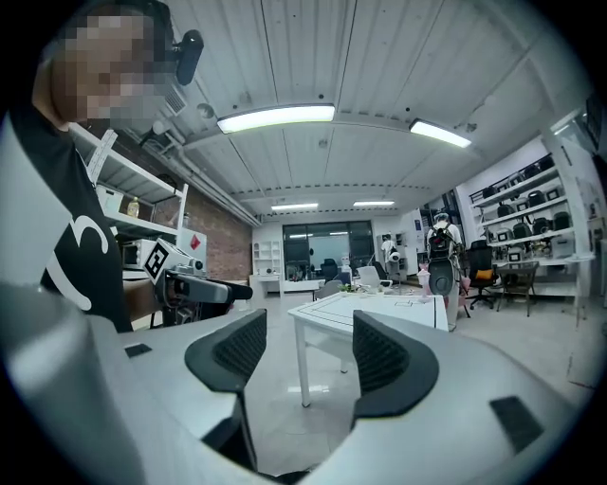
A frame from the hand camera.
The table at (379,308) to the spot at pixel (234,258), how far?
approx. 13 feet

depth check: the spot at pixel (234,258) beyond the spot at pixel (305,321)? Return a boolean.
true

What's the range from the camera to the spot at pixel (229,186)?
approx. 10 feet

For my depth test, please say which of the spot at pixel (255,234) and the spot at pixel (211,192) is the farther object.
the spot at pixel (255,234)

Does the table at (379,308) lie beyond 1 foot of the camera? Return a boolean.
true

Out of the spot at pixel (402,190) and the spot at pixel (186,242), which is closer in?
the spot at pixel (186,242)

